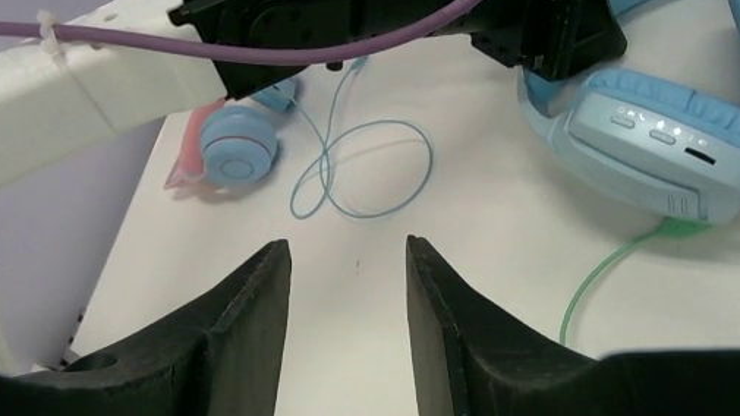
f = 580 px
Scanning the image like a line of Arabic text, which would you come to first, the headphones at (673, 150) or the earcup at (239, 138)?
The headphones.
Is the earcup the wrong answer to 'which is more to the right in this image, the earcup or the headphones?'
Yes.
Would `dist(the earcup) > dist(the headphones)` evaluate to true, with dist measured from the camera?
Yes.
